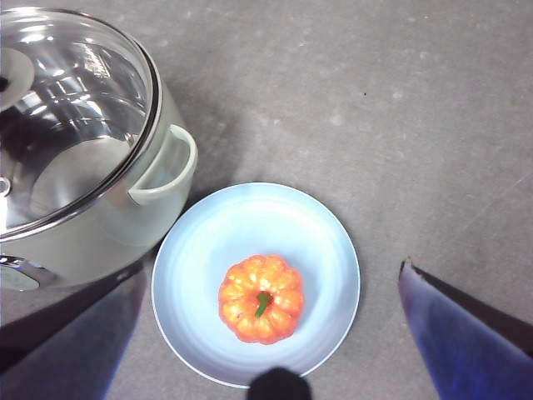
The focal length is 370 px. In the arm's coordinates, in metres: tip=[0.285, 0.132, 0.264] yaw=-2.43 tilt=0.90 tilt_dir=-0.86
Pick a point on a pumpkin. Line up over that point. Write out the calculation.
Pumpkin: pixel (261, 298)
Going straight down, the gripper lands at: (270, 362)
Error right in the image ≈ -0.009 m
Error up in the image ≈ 0.043 m
Image right, in the arm's axes = (cos(yaw), sin(yaw)) = (cos(-2.43), sin(-2.43)) = (-0.757, -0.653)
Image up, in the arm's axes = (-sin(yaw), cos(yaw)) = (0.653, -0.757)
Move = error right × image right + error up × image up = -0.009 × (-0.757, -0.653) + 0.043 × (0.653, -0.757) = (0.035, -0.027) m
New position = tip + move = (0.285, 0.132) + (0.035, -0.027) = (0.320, 0.105) m
Distance to move = √(0.035² + (-0.027)²) = 0.044 m
Already lined up (within 0.02 m)? 0.044 ≥ 0.02, so no
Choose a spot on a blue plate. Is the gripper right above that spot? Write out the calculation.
Blue plate: pixel (208, 241)
Going straight down, the gripper lands at: (270, 362)
Error right in the image ≈ -0.068 m
Error up in the image ≈ 0.118 m
Image right, in the arm's axes = (cos(yaw), sin(yaw)) = (cos(-2.43), sin(-2.43)) = (-0.757, -0.653)
Image up, in the arm's axes = (-sin(yaw), cos(yaw)) = (0.653, -0.757)
Move = error right × image right + error up × image up = -0.068 × (-0.757, -0.653) + 0.118 × (0.653, -0.757) = (0.129, -0.045) m
New position = tip + move = (0.285, 0.132) + (0.129, -0.045) = (0.414, 0.087) m
Distance to move = √(0.129² + (-0.045)²) = 0.137 m
Lined up (within 0.02 m)? 0.137 ≥ 0.02, so no
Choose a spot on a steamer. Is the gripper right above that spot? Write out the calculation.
Steamer: pixel (126, 224)
Going straight down, the gripper lands at: (270, 362)
Error right in the image ≈ -0.123 m
Error up in the image ≈ 0.096 m
Image right, in the arm's axes = (cos(yaw), sin(yaw)) = (cos(-2.43), sin(-2.43)) = (-0.757, -0.653)
Image up, in the arm's axes = (-sin(yaw), cos(yaw)) = (0.653, -0.757)
Move = error right × image right + error up × image up = -0.123 × (-0.757, -0.653) + 0.096 × (0.653, -0.757) = (0.156, 0.008) m
New position = tip + move = (0.285, 0.132) + (0.156, 0.008) = (0.441, 0.140) m
Distance to move = √(0.156² + 0.008²) = 0.156 m
Lined up (within 0.02 m)? 0.156 ≥ 0.02, so no
